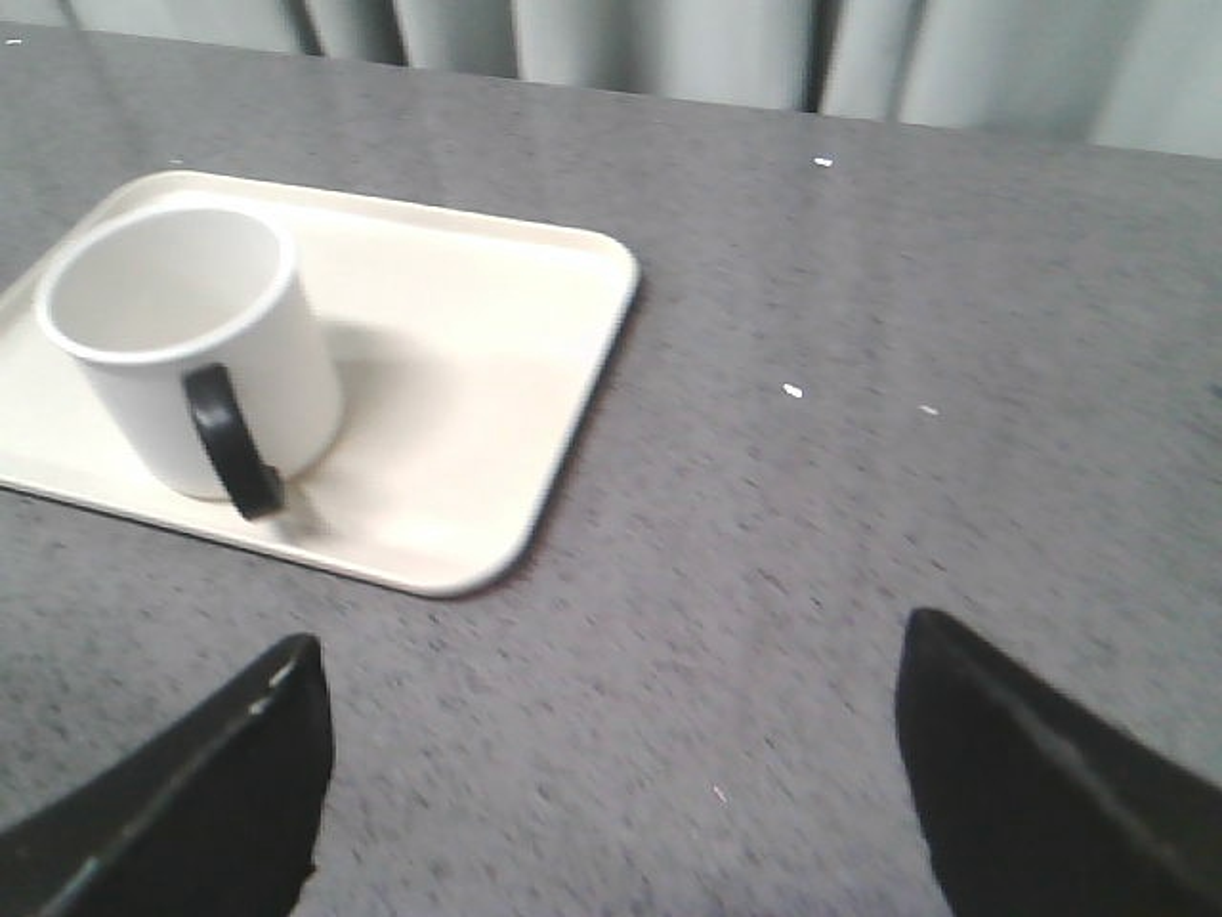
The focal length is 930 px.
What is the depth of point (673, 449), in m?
0.401
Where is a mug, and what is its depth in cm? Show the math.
Location: (176, 304)
Edges: (117, 218), (307, 465)
Span in pixels = √((307 − 117)² + (465 − 218)²) = 312 px
Real span ≈ 12.3 cm
Depth = focal length × real span / span in pixels = 930 × 12.3 / 312 = 36.7 cm
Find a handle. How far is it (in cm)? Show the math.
Location: (252, 482)
Edges: (195, 369), (267, 513)
Span in pixels = √((267 − 195)² + (513 − 369)²) = 161 px
Real span ≈ 5.8 cm
Depth = focal length × real span / span in pixels = 930 × 5.8 / 161 = 33.5 cm
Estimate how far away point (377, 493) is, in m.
0.395
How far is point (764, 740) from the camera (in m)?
0.313
